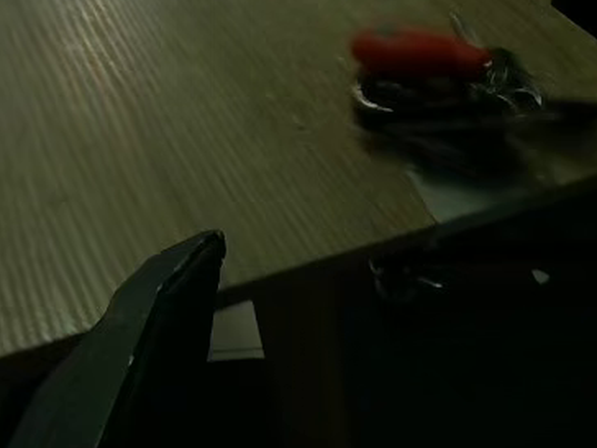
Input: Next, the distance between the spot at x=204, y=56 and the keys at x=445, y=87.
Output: It comes to 10 cm.
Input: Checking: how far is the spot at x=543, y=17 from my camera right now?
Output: Depth: 33 cm.
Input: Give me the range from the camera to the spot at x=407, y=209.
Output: Roughly 22 cm.
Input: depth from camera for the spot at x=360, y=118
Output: It's about 25 cm away.
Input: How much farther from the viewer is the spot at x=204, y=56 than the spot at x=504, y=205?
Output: It's 5 cm farther away.
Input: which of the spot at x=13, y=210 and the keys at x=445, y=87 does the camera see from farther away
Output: I think the keys at x=445, y=87.
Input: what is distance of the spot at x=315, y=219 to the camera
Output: It's about 21 cm away.
